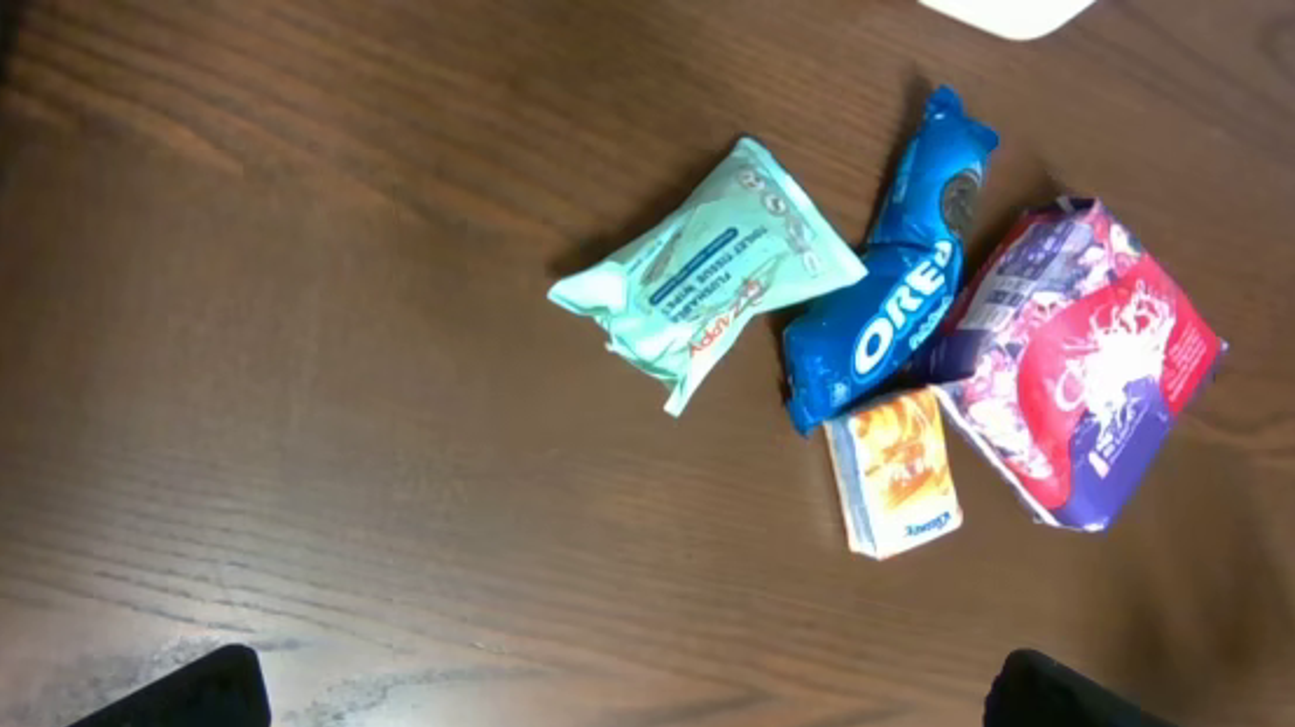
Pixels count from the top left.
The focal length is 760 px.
Query: Identify the smaller object in real life: the orange box seen at (x=901, y=503) or the pink-and-purple packet.
A: the orange box B: the pink-and-purple packet
Result: A
Query: Given the location of the orange box seen at (x=901, y=503), what camera-frame translation (left/right, up/down, forward/back) would bring the pink-and-purple packet seen at (x=1076, y=351) to it?
A: left: 8 centimetres; up: 7 centimetres; forward: 1 centimetre B: left: 8 centimetres; down: 7 centimetres; forward: 1 centimetre C: right: 8 centimetres; up: 7 centimetres; forward: 1 centimetre D: right: 8 centimetres; down: 7 centimetres; forward: 1 centimetre
Result: B
